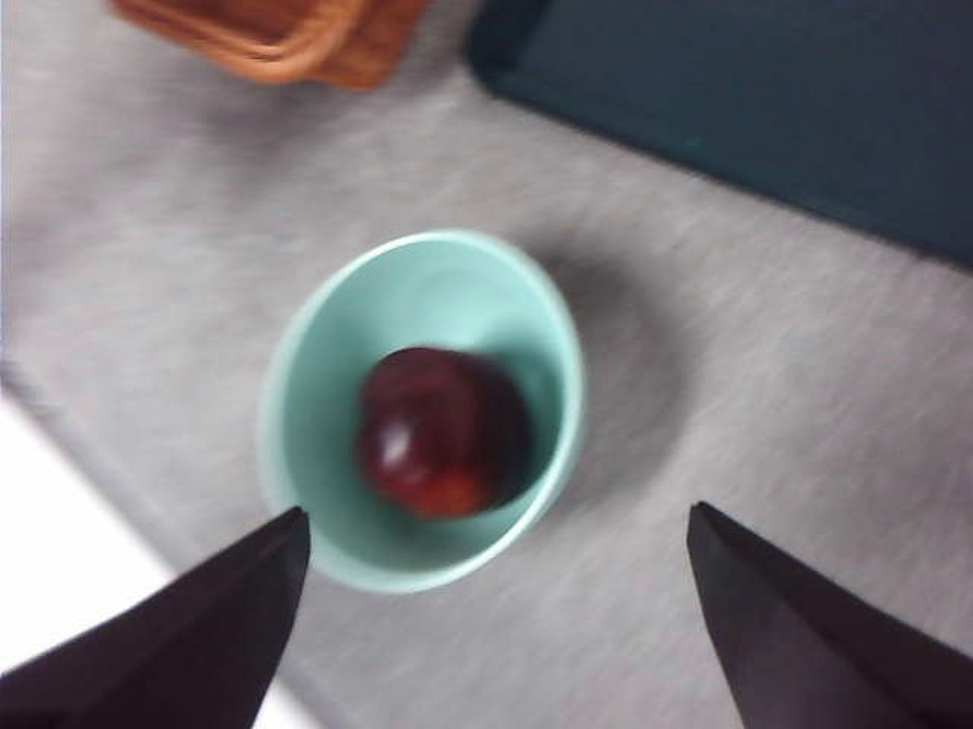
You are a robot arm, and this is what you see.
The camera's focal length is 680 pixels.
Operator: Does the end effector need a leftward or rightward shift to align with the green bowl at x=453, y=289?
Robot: To center on the green bowl, the arm must translate left.
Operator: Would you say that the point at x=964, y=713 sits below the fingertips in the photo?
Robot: Yes.
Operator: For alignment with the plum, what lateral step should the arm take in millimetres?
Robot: With respect to the gripper tips, the lateral displacement of the plum is 18 mm to the left.
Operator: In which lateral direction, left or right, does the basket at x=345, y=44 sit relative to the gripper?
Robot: To line up with the basket, the gripper must shift left.
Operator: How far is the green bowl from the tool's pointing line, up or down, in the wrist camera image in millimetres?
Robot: The gripper's vertical error to the green bowl, expressed in its own frame, is 2 mm up.
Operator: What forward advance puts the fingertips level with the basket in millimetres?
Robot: Only counting the approach direction, the basket is forward of the fingertip plane by 229 mm.
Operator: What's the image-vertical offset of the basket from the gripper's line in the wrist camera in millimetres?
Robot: To line the gripper up with the basket in its own frame, it must move 93 mm up.
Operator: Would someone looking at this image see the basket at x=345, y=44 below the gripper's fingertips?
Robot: No.
